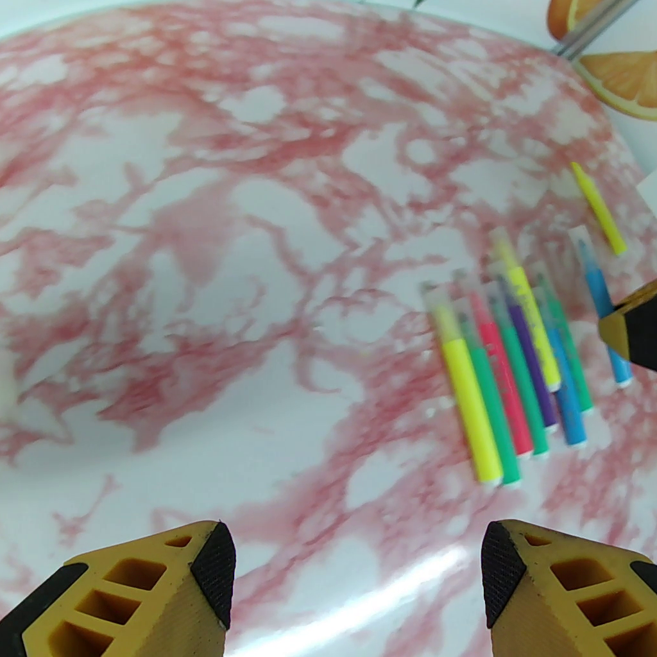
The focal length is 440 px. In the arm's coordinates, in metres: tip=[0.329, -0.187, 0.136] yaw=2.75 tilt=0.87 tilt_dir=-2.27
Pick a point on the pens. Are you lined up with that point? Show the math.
Pens: at (515, 366)
Spot straight below the gripper: (246, 501)
Offset right in the image ≈ 0.174 m
Offset up in the image ≈ 0.085 m
Image right, in the arm's axes = (cos(yaw), sin(yaw)) = (cos(2.75), sin(2.75)) = (-0.924, 0.382)
Image up, in the arm's axes = (-sin(yaw), cos(yaw)) = (-0.382, -0.924)
Move = offset right * image right + offset up * image up = 0.174 * (-0.924, 0.382) + 0.085 * (-0.382, -0.924) = (-0.193, -0.012) m
Target = tip + move = (0.329, -0.187) + (-0.193, -0.012) = (0.136, -0.199) m
Distance to move = sqrt((-0.193)^2 + (-0.012)^2) = 0.193 m
Lined up (within 0.02 m)? 0.193 >= 0.02, so no
